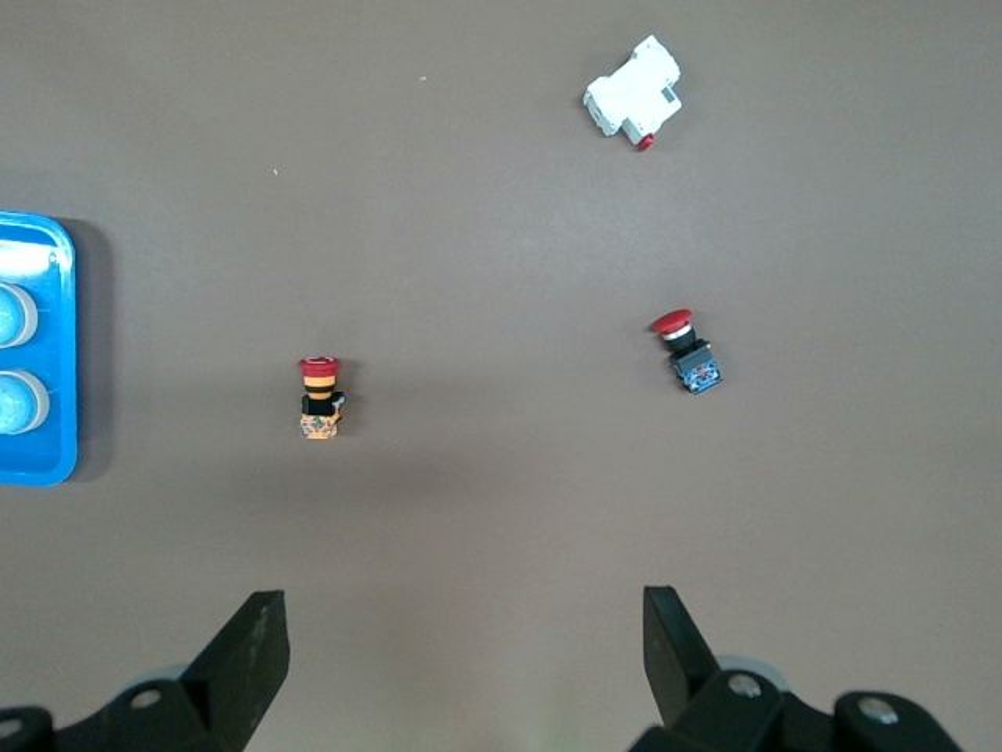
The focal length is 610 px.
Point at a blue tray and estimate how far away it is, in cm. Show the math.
Pixel: (36, 246)
Edges: (38, 216), (38, 484)
Apparent size = 484 - 216 = 268 px
True size ≈ 25.9 cm
Depth = focal length × true size / apparent size = 610 × 25.9 / 268 = 59.0 cm
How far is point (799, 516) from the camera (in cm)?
63.2
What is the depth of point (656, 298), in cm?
59.9
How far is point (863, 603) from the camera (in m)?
0.647
